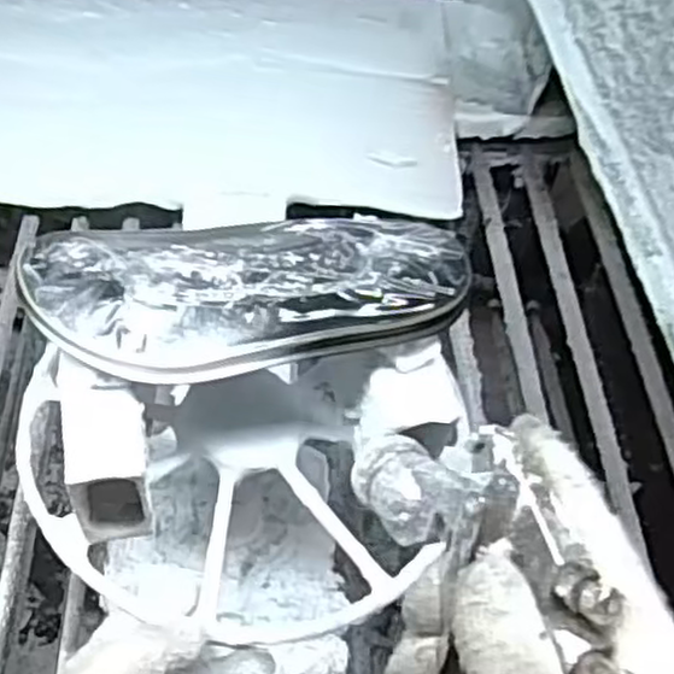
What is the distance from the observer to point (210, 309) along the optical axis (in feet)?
1.45

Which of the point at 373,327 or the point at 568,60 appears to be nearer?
the point at 373,327

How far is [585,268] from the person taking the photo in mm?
1166

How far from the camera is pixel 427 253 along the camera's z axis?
0.48 m

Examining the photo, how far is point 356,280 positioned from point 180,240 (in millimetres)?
98

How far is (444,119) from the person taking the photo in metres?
1.16

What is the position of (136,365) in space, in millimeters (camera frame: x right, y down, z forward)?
(-101, 15, 422)

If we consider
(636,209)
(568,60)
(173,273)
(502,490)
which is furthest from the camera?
(568,60)

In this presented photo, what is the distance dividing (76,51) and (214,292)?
86.2cm

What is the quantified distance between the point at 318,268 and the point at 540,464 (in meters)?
0.20

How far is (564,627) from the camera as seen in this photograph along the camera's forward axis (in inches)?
10.82

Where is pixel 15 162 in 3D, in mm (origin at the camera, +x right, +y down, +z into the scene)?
(-410, -222, 1054)

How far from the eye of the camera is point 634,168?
91.8 cm

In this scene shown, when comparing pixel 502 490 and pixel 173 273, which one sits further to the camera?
pixel 173 273

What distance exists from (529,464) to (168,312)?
0.21 meters

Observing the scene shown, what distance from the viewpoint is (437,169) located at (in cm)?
110.0

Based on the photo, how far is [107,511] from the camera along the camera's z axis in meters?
0.48

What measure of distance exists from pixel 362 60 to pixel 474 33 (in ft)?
0.63

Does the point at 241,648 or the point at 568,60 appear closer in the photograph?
the point at 241,648

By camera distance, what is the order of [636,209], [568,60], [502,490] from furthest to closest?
[568,60]
[636,209]
[502,490]

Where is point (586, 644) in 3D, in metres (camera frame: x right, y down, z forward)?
(0.072, 0.092, 0.270)

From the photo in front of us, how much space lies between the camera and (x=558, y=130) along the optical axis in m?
1.18

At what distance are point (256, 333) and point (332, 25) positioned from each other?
3.011 ft
